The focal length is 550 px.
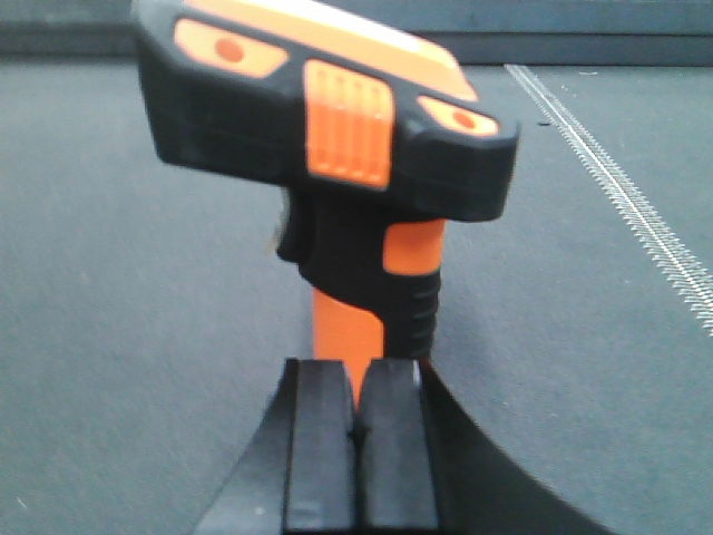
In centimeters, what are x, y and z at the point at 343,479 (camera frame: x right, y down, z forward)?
(-0.2, 3.2, 7.7)

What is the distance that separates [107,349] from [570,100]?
1.794ft

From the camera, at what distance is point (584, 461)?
9.57 inches

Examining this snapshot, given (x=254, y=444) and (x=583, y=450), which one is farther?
(x=583, y=450)

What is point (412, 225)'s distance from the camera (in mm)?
167

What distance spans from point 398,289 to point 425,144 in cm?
6.1

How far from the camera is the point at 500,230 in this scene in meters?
0.401

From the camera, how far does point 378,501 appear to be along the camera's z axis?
0.074 m

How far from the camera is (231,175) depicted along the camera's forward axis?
0.131 metres

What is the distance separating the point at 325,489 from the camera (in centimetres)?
7.5

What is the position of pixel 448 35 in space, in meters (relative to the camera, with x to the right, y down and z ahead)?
(0.122, -0.283, 0.721)

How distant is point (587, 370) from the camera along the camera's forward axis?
287 mm

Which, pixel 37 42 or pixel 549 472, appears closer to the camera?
pixel 549 472

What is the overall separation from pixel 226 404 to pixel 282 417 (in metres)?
0.194

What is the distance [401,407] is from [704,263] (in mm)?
351

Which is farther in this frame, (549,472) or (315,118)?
(549,472)

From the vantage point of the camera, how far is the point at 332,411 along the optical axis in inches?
3.51

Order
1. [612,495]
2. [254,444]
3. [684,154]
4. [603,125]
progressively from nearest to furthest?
1. [254,444]
2. [612,495]
3. [684,154]
4. [603,125]

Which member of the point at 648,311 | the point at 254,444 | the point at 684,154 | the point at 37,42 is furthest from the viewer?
the point at 37,42

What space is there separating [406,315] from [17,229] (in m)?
0.344

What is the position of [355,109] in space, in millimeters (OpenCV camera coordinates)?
(0, -33, 129)

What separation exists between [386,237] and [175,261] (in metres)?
0.242

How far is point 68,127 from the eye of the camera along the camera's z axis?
1.852ft
